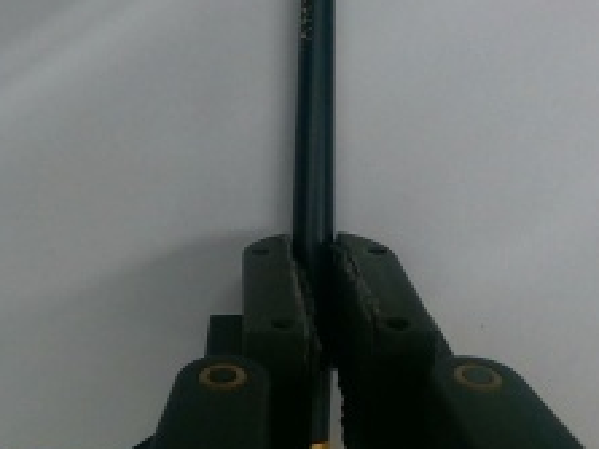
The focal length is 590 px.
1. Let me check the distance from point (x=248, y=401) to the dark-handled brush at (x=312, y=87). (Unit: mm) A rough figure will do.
about 65 mm
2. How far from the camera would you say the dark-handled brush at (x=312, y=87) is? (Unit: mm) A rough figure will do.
about 111 mm
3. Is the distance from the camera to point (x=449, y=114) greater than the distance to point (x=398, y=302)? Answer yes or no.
yes
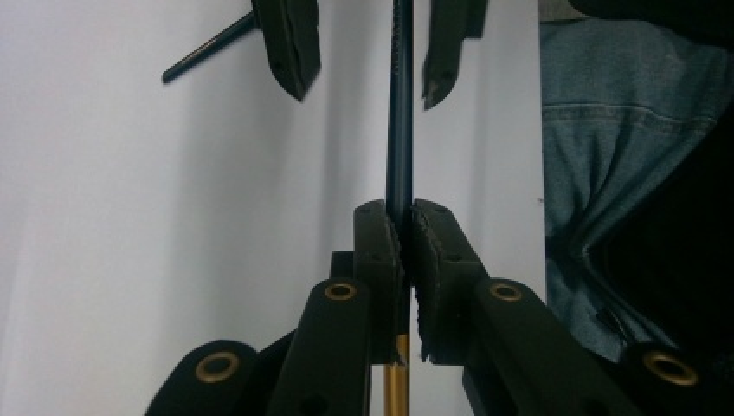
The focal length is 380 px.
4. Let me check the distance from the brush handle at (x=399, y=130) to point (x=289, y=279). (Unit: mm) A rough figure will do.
about 127 mm
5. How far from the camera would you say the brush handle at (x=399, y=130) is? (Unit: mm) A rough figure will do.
about 92 mm
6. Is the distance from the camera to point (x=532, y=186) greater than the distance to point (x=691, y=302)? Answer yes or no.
no
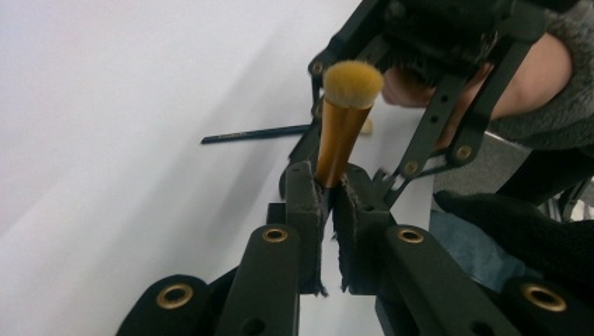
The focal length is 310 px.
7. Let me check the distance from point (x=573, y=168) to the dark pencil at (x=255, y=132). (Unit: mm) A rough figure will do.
about 405 mm
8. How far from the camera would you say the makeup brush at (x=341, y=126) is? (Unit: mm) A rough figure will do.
about 73 mm
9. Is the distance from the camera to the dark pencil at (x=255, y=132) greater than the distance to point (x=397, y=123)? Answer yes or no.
no
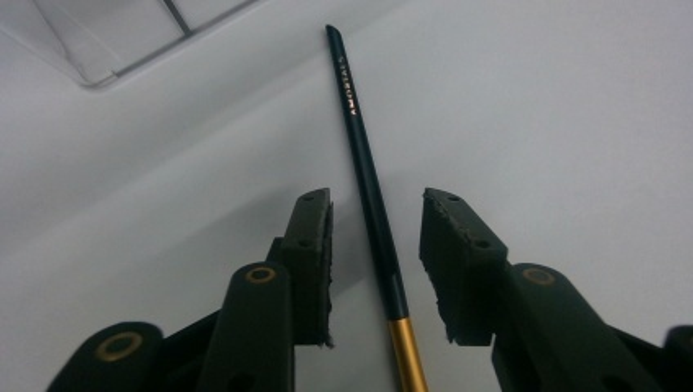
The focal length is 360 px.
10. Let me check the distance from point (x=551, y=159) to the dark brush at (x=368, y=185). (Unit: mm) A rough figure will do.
about 73 mm
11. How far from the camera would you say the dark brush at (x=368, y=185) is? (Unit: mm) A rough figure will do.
about 128 mm
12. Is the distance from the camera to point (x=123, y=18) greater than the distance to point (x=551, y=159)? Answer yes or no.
no
